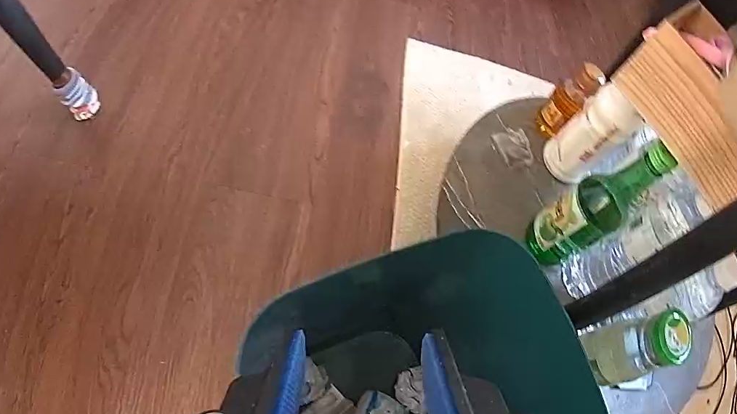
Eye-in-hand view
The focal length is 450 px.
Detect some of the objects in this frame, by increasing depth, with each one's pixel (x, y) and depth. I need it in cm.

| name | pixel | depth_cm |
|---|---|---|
| clear plastic bottle | [666, 213] | 34.5 |
| green glass bottle | [598, 205] | 39.0 |
| white plastic bottle | [607, 118] | 43.3 |
| clear plastic bottle | [631, 148] | 44.6 |

